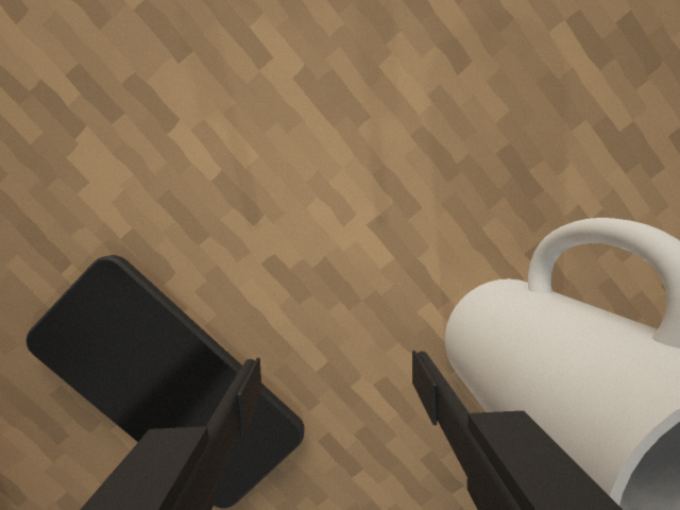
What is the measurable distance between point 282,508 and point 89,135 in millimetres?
249

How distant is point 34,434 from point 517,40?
0.359 meters

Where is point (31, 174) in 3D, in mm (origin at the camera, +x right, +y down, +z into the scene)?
(-168, -44, 176)

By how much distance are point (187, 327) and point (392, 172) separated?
14.4 cm

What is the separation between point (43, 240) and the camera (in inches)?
7.12

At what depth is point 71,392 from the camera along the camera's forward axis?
0.193 m

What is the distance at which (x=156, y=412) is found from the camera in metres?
0.187

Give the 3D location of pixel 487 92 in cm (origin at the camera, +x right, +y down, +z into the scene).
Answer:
(8.0, -8.8, 17.5)

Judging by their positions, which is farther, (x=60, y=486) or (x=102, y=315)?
(x=60, y=486)

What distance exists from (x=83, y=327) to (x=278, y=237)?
119mm

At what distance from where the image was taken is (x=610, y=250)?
18.8 centimetres

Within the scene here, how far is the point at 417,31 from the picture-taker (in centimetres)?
17.0

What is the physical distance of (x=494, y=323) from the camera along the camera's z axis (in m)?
0.150

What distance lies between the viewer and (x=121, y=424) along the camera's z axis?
18.7 centimetres

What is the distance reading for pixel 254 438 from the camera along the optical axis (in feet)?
0.624

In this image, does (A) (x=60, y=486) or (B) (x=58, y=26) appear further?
(A) (x=60, y=486)
